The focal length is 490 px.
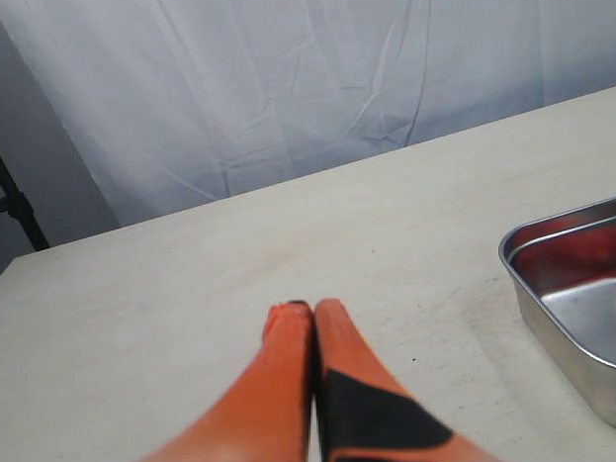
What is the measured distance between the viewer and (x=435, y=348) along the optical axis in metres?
0.367

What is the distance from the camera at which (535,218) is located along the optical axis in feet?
1.547

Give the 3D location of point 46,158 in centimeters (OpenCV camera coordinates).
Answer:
(-39.2, -10.9, 73.4)

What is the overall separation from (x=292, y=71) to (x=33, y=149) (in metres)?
0.402

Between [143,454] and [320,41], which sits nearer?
[143,454]

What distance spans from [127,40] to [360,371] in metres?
0.676

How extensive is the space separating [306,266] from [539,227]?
0.741 feet

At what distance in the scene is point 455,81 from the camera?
2.344 feet

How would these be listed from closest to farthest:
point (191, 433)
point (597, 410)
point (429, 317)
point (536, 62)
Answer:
point (191, 433), point (597, 410), point (429, 317), point (536, 62)

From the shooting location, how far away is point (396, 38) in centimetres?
67.5

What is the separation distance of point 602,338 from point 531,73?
0.510 metres

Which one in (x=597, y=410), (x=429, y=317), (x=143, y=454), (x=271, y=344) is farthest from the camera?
(x=429, y=317)

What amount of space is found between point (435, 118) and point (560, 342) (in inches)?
19.71

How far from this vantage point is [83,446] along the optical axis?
37.7cm

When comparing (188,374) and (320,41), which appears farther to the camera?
(320,41)

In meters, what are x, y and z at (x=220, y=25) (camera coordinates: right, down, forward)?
(-0.117, -0.276, 0.645)

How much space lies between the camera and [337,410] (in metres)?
0.073

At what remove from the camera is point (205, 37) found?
0.652 m

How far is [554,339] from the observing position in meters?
0.311

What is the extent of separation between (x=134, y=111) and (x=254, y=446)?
2.326 feet

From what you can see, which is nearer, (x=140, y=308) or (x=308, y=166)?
(x=140, y=308)

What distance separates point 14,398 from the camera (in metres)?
0.446

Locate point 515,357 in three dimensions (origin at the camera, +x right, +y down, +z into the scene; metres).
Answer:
(0.143, 0.087, 0.342)
